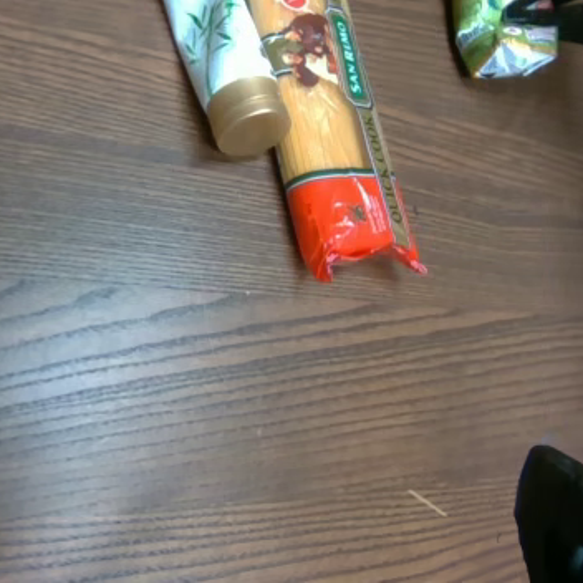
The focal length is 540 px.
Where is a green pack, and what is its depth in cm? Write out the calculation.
Location: (505, 50)
Endpoints: (456, 32), (557, 32)
Span in the image = 557 - 456 = 101 px
Actual span ~ 7.8 cm
Depth = focal length * actual span / span in the image = 540 * 7.8 / 101 = 41.7 cm
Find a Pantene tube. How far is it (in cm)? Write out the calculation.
Location: (214, 30)
Endpoints: (191, 77), (260, 49)
Span in the image = sqrt((260 - 191)**2 + (77 - 49)**2) = 74 px
Actual span ~ 4.6 cm
Depth = focal length * actual span / span in the image = 540 * 4.6 / 74 = 33.6 cm
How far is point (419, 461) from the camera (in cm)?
35.0
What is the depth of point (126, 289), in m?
0.304
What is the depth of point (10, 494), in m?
0.257
